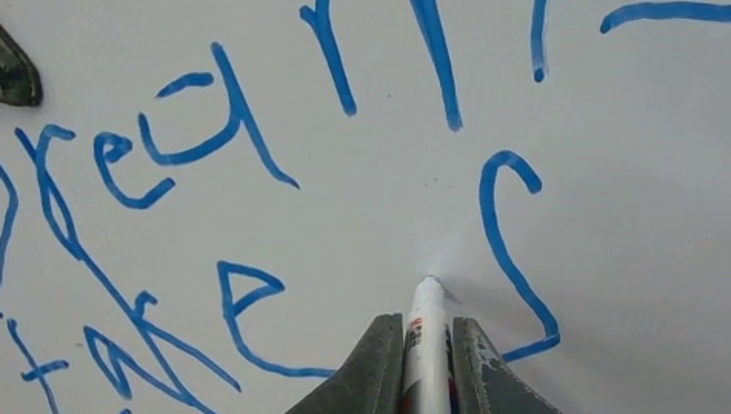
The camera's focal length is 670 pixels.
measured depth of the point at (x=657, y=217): 0.154 m
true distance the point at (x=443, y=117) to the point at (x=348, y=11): 0.034 m
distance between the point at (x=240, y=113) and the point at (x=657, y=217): 0.111 m
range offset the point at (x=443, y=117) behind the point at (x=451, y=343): 0.033 m
